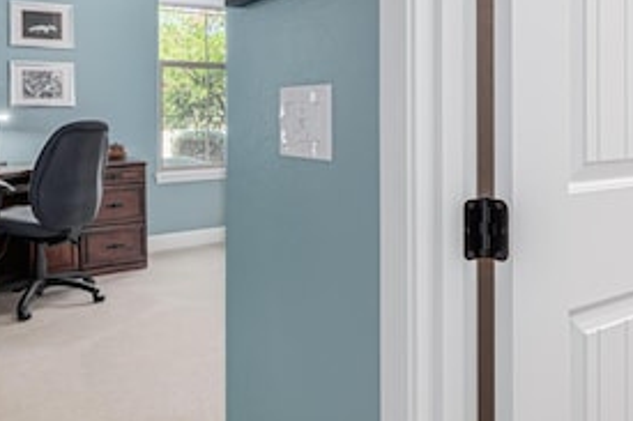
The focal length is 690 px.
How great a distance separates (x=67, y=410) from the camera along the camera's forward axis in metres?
2.82

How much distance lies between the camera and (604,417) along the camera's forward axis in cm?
110

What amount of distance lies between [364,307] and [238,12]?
73 cm

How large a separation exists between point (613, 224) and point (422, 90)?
42 centimetres

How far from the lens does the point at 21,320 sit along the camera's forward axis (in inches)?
154

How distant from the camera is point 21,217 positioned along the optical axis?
4078mm

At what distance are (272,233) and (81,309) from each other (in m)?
3.03

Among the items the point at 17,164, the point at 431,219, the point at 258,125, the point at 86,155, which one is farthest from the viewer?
the point at 17,164

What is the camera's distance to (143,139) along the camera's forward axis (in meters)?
5.28

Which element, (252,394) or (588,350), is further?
(252,394)

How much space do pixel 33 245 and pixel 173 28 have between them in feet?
6.36

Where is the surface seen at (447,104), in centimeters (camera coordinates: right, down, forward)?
(18, -14, 89)

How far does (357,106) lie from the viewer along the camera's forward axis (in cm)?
103

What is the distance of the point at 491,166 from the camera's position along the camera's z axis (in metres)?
0.95

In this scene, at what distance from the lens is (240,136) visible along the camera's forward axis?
147 cm

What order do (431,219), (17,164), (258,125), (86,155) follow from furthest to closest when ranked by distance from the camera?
(17,164) → (86,155) → (258,125) → (431,219)

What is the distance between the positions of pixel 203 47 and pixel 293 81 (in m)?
4.41

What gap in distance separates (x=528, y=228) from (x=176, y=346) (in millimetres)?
2727

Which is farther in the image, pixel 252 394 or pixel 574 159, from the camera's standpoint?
pixel 252 394

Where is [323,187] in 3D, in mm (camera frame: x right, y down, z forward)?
(16, -42, 1153)

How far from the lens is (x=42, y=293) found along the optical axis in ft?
14.5

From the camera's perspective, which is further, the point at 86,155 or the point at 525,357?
the point at 86,155

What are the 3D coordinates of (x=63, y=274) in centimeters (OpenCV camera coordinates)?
(-150, 35, 452)
